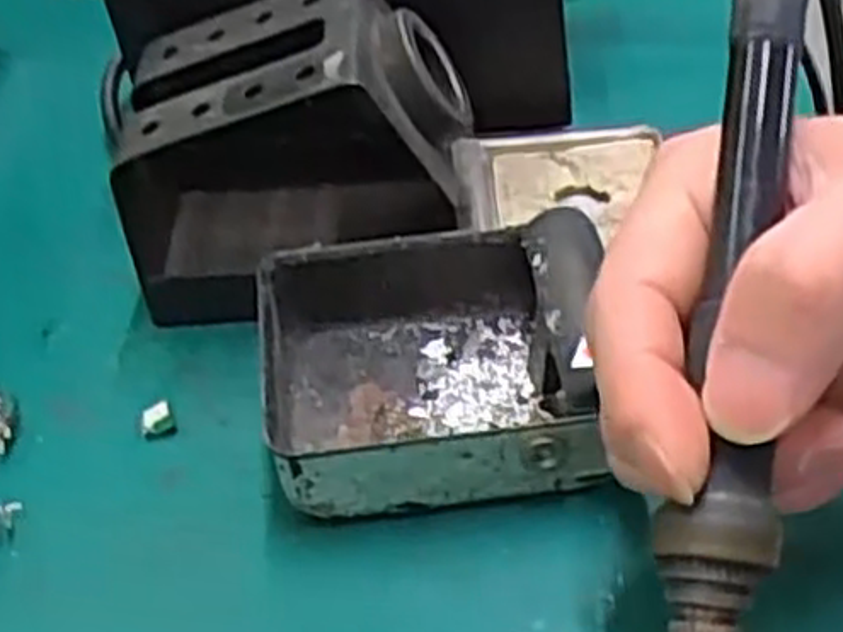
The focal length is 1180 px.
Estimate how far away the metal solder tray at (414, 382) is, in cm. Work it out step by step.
Edge pixels: (261, 371), (594, 373)
Actual span ≈ 8.7 cm
Apparent span = √((594 - 261)² + (373 - 371)²) = 333 px
Distance = focal length × actual span / apparent span = 1180 × 8.7 / 333 = 30.8 cm
